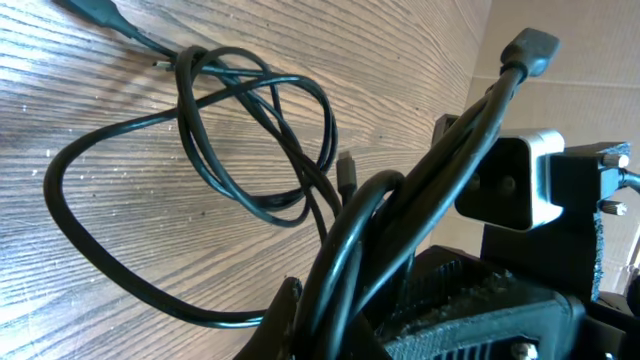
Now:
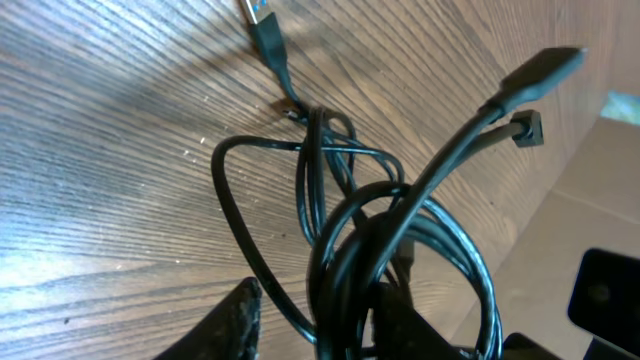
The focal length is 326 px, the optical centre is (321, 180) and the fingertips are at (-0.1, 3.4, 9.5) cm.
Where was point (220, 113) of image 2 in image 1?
[54, 118]
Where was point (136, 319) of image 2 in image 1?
[76, 349]
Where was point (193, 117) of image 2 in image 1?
[20, 133]
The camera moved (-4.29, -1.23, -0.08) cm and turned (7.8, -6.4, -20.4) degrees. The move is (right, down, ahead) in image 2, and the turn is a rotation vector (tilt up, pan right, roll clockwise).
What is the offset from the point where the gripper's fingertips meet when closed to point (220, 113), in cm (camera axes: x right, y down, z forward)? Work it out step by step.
Same point in image 1: (54, 118)
Lens distortion: small
Corrected for the turn = (54, 118) rotated by (-7.8, 6.4, 20.4) degrees = (142, 92)
Shift in x = 142 - 220 = -78 px
Pixels from centre = 142 - 321 = -179 px
Depth = (focal length * move right - pixels from centre * move ahead) / shift = (326 * (-4.29) - (-179) * (-0.08)) / (-78) = (-1398.54 - 14.32) / (-78) = -1412.86 / (-78) = 18.1 cm
Right of the camera = (x - centre x) * depth / focal length = (220 - 321) * 18.1 / 326 = -5.6 cm
Down from the camera = (y - centre y) * depth / focal length = (113 - 180) * 18.1 / 326 = -3.7 cm
Offset = (right, down, depth) - fingertips = (-5.6, -3.7, 18.1) - (-0.1, 3.4, 9.5) = (-5.5, -7.1, 8.6) cm
If I closed now, would that point be between the fingertips? no
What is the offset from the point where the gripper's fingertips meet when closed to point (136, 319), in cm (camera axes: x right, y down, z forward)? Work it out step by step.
Same point in image 1: (76, 349)
Lens distortion: small
Corrected for the turn = (76, 349) rotated by (-7.8, 6.4, 20.4) degrees = (67, 300)
Shift in x = 67 - 136 = -69 px
Pixels from centre = 67 - 321 = -254 px
Depth = (focal length * move right - pixels from centre * move ahead) / shift = (326 * (-4.29) - (-254) * (-0.08)) / (-69) = (-1398.54 - 20.32) / (-69) = -1418.86 / (-69) = 20.6 cm
Right of the camera ≈ -11.8 cm
Down from the camera ≈ 8.9 cm
Offset = (right, down, depth) - fingertips = (-11.8, 8.9, 20.6) - (-0.1, 3.4, 9.5) = (-11.7, 5.5, 11.1) cm
If I closed now, would that point be between the fingertips? no
